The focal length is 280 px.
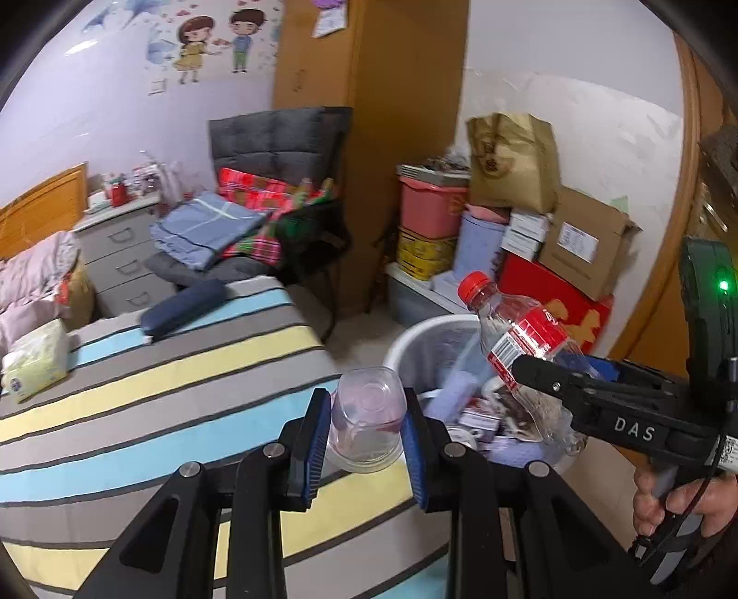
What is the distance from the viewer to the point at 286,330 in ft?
1.159

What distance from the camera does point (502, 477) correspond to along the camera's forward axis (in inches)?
2.54

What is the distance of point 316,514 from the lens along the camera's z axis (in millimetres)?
180

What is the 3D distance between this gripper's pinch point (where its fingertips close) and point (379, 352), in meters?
0.958

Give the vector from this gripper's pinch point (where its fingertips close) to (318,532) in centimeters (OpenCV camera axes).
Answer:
(-3.6, 12.2, 3.7)

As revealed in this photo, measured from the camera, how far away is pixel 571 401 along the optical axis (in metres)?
0.104

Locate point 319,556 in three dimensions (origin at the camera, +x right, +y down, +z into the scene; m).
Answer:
(-0.033, 0.169, 0.151)

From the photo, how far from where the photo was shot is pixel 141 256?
2.711ft

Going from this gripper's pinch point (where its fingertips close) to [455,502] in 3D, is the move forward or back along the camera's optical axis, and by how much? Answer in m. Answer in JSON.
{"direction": "back", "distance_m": 0.072}

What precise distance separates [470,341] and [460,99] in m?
1.128

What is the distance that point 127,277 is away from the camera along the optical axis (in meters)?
0.817

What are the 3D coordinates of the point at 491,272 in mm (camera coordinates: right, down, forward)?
(440, -177, 918)

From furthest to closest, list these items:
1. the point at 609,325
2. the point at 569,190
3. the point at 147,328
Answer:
1. the point at 609,325
2. the point at 569,190
3. the point at 147,328

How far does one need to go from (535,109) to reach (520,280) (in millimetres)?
654

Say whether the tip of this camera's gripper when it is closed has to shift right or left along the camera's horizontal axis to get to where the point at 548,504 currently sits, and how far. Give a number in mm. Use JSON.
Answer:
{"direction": "right", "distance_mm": 43}

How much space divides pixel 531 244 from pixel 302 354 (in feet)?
2.505

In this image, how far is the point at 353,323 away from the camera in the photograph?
1203mm

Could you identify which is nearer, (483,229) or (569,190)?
(569,190)

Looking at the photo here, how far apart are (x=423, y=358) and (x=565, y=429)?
0.233 m

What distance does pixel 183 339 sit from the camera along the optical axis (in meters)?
0.316

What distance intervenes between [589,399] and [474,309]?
12.7 centimetres

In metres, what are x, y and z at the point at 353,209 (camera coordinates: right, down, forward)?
(-0.044, -0.401, 0.947)

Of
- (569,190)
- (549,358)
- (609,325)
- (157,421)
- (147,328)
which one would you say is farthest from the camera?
(609,325)

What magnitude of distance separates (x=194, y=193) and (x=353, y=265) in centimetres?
86.2

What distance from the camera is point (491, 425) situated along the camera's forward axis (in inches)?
12.29

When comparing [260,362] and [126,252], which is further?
[126,252]
